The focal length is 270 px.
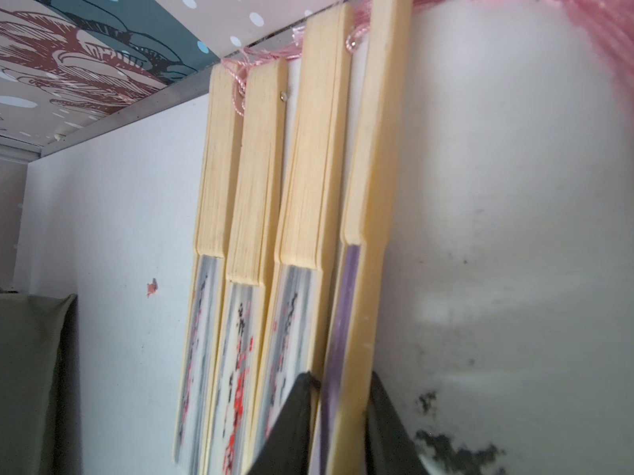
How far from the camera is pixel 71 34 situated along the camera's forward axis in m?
0.226

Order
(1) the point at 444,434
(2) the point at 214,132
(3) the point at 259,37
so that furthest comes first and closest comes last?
(3) the point at 259,37
(2) the point at 214,132
(1) the point at 444,434

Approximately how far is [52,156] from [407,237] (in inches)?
22.24

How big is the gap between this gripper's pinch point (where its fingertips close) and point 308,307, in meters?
0.029

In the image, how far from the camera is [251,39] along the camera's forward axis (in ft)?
0.607

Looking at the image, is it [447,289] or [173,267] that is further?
[173,267]

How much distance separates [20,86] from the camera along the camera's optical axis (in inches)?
13.19

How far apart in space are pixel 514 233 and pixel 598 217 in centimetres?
1.8

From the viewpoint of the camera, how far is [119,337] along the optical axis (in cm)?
23.6

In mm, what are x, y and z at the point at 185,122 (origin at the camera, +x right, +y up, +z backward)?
(-92, 76, -196)

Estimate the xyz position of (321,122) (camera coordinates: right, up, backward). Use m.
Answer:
(0.002, 0.045, -0.111)

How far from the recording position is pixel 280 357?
0.114m

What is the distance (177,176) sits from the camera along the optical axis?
0.197 metres

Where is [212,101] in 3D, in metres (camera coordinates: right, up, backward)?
(-0.060, 0.073, -0.158)

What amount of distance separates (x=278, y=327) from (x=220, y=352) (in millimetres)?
43

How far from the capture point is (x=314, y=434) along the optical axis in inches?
3.58

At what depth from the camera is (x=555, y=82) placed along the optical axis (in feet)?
0.227

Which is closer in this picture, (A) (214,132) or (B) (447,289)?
(B) (447,289)

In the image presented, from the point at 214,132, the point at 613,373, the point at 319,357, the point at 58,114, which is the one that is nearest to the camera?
the point at 613,373

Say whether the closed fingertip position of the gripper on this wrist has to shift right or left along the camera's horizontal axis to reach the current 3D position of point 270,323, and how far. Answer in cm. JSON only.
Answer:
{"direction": "left", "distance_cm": 2.8}

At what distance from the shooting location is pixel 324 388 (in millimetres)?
92

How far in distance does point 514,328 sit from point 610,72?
0.067 metres

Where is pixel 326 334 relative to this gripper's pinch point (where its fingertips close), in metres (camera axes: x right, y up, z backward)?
(-0.004, 0.015, -0.007)

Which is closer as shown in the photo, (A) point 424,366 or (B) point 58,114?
(A) point 424,366

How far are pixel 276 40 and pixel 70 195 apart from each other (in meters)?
0.348

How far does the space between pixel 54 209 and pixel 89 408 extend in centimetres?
27.8

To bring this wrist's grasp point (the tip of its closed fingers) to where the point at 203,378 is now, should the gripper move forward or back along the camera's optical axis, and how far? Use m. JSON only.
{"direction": "forward", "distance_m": 0.050}
